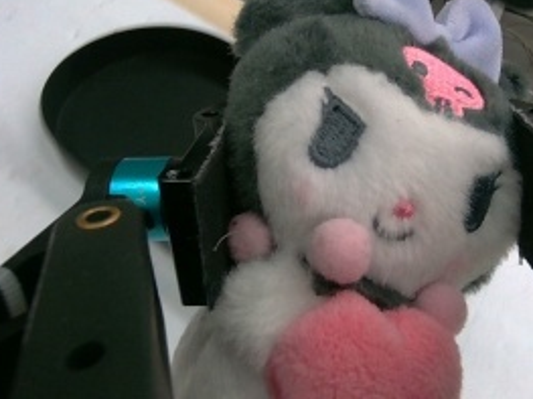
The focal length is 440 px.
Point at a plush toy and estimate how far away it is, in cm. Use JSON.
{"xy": [373, 229], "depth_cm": 8.0}
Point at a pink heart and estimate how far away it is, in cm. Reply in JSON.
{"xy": [357, 351], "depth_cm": 6.6}
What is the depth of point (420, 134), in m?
0.08
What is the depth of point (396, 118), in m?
0.08
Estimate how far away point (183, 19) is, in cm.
41.8
